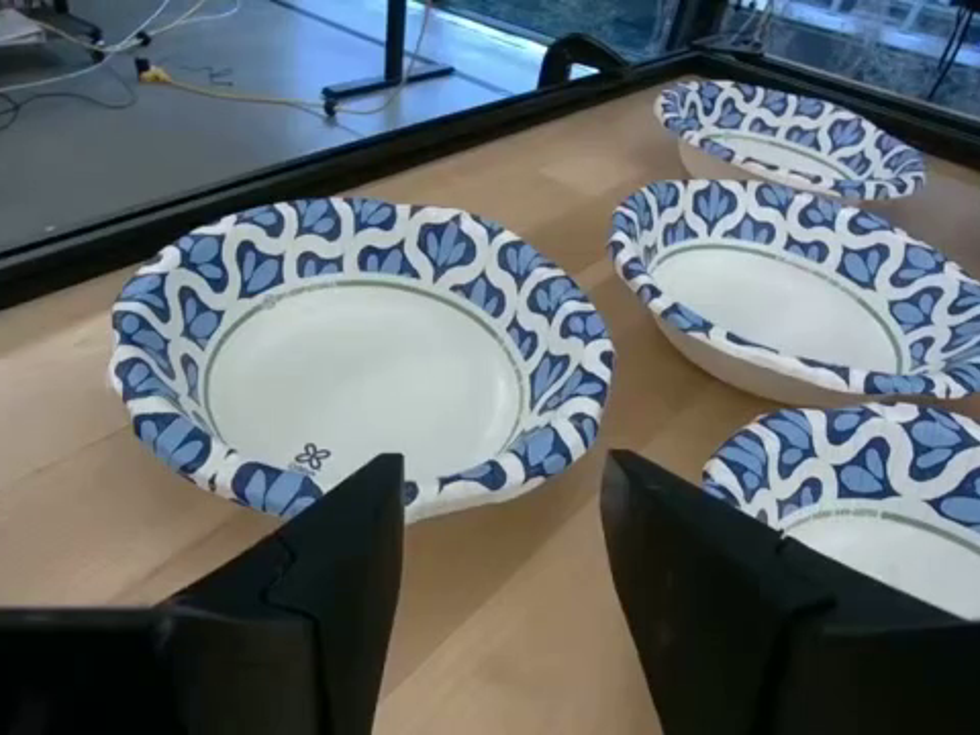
- Euclidean distance to the bowl at [348, 329] from fingertips: 19.0 centimetres
